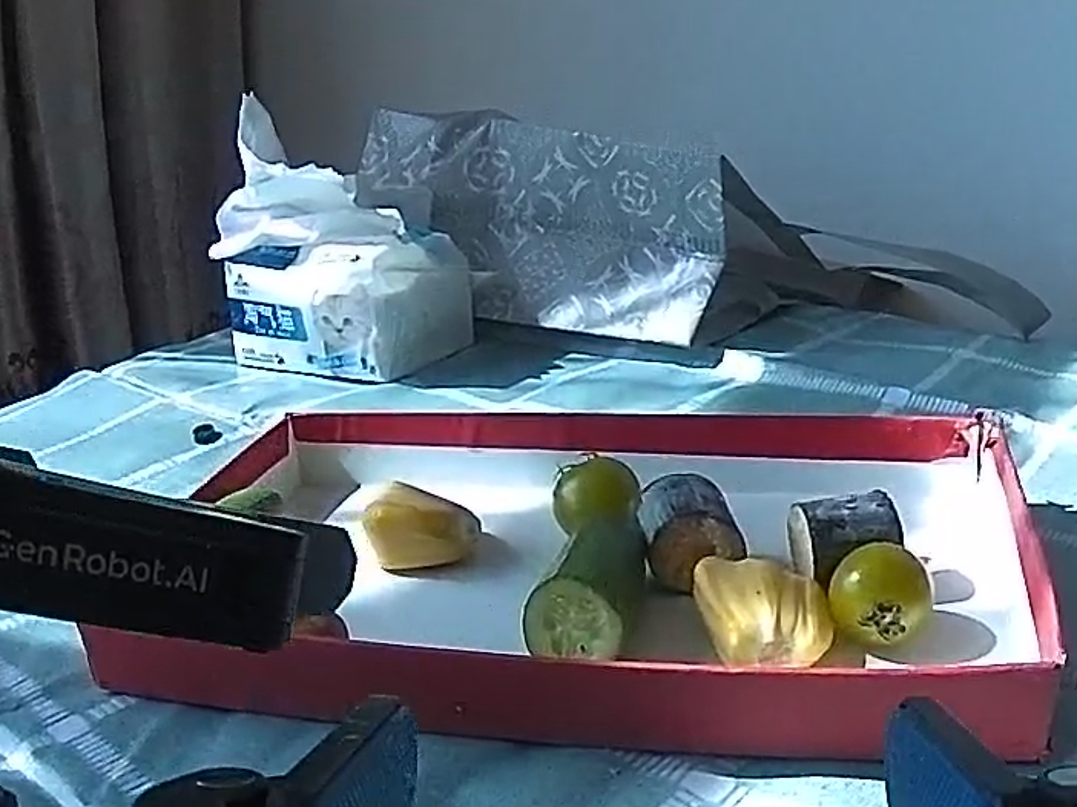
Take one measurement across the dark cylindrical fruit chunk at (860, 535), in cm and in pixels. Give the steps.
True size ≈ 3.9 cm
Opposite edges: (790, 548), (901, 528)
Size in pixels = √((901 - 790)² + (548 - 528)²) = 113 px
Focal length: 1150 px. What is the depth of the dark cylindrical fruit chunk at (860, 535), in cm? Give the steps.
Depth = focal length · true size / size in pixels = 1150 · 3.9 / 113 = 39.7 cm
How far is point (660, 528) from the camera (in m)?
0.41
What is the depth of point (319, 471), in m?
0.51
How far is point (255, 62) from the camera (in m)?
1.30
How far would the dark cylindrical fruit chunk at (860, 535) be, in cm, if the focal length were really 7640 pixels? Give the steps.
Depth = focal length · true size / size in pixels = 7640 · 3.9 / 113 = 263.7 cm
